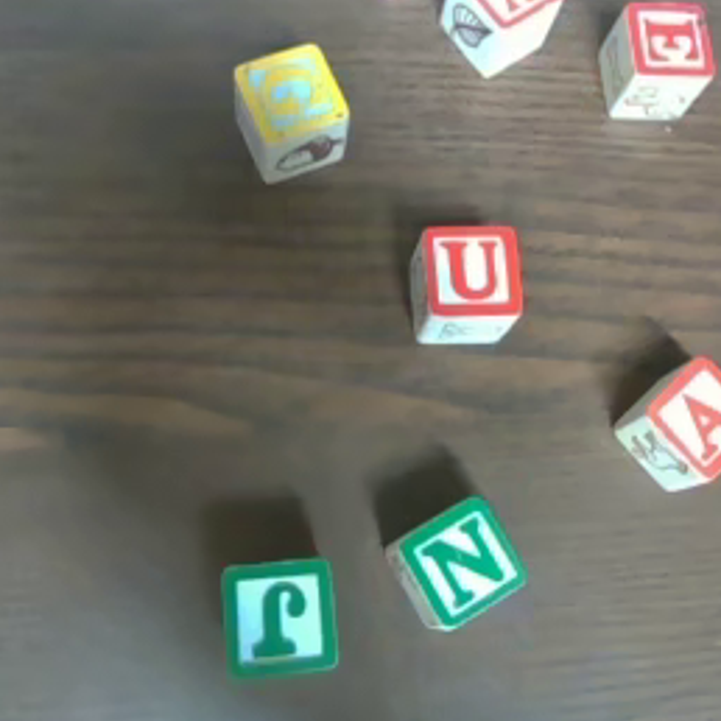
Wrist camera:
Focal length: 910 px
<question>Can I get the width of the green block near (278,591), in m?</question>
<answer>Roughly 0.030 meters.</answer>
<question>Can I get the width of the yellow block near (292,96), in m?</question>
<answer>Roughly 0.030 meters.</answer>
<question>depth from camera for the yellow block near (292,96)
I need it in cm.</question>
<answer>Estimated at 29.6 centimeters.</answer>
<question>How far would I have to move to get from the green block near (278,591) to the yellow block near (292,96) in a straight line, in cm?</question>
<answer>It's about 15.6 centimeters.</answer>
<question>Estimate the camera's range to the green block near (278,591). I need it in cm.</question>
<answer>It's 25.3 centimeters away.</answer>
